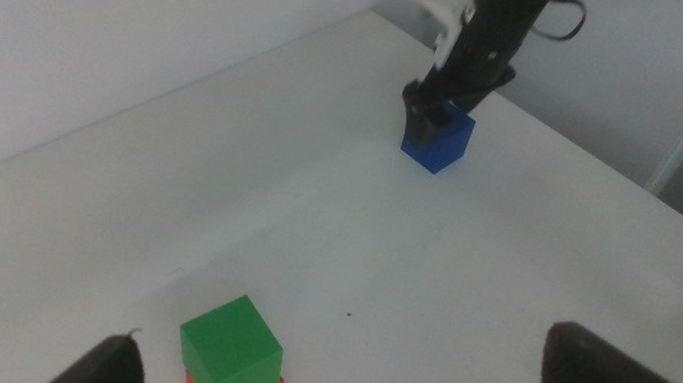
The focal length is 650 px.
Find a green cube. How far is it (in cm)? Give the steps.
Position in the image: (229, 346)
Edge pixels: (192, 376), (271, 333)
Apparent size = √((271 − 192)² + (376 − 333)²) = 90 px
Actual size ≈ 6.2 cm
Depth = focal length × actual size / apparent size = 650 × 6.2 / 90 = 44.8 cm
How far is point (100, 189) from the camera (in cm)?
65.6
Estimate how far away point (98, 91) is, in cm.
69.1
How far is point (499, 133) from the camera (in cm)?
76.4
